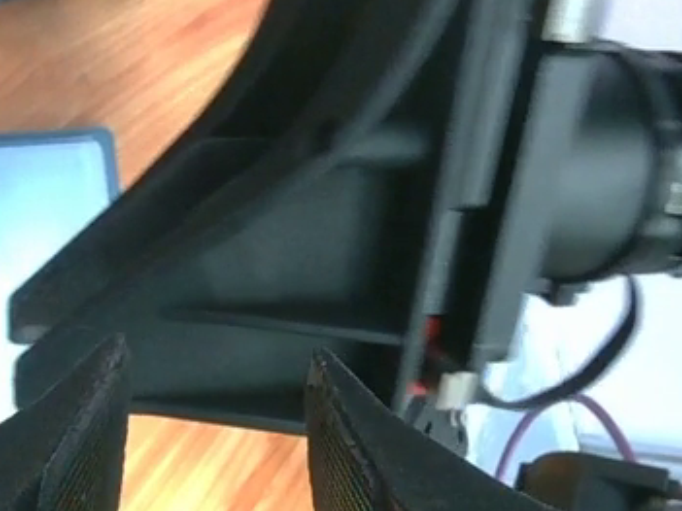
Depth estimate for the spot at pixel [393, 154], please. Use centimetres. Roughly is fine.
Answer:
approximately 16 cm
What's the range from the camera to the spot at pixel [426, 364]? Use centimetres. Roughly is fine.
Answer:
approximately 18 cm
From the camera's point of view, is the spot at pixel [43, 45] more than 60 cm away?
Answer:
no
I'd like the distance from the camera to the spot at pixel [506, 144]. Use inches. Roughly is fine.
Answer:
approximately 7 in
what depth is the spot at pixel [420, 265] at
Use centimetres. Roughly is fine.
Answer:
approximately 17 cm
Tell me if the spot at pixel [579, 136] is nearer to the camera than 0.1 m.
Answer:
no
